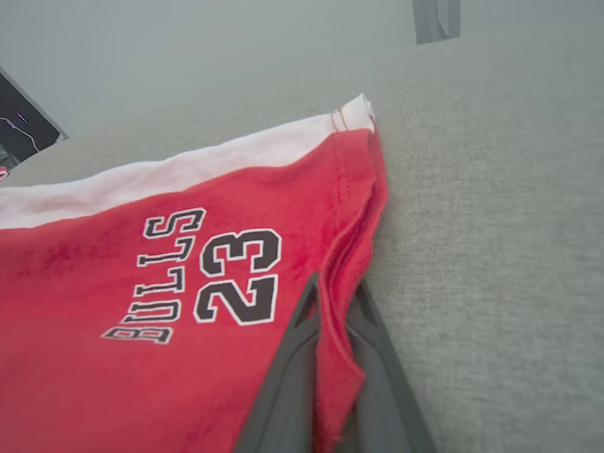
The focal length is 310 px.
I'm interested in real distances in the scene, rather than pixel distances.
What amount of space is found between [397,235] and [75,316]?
0.428ft

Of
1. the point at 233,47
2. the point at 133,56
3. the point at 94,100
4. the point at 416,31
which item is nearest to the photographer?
the point at 416,31

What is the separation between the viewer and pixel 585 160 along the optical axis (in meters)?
0.109

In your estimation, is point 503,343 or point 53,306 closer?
point 503,343

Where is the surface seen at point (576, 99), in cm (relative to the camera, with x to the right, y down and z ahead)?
(12.8, -6.0, 13.6)

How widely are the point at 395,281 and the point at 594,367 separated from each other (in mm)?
56

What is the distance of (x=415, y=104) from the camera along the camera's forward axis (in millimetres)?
179

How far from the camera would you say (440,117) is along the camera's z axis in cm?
16.1

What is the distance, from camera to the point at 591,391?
0.063 metres

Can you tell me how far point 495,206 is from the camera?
0.109 m

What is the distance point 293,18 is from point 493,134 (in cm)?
52.3

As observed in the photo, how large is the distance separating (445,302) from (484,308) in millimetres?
11

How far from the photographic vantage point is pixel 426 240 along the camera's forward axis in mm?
110

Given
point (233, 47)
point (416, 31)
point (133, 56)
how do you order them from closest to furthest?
1. point (416, 31)
2. point (233, 47)
3. point (133, 56)

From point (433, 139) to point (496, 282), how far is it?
0.275 ft

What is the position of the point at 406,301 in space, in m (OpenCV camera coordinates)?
(0.034, 0.024, 0.097)

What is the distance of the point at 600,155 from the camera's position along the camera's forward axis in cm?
10.8

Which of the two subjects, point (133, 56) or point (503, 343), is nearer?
point (503, 343)

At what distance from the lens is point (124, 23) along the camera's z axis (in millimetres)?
657

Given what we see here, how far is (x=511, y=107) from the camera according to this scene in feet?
0.484

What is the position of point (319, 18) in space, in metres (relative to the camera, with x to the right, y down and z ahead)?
(0.030, -0.343, 0.536)

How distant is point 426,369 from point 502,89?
0.519ft
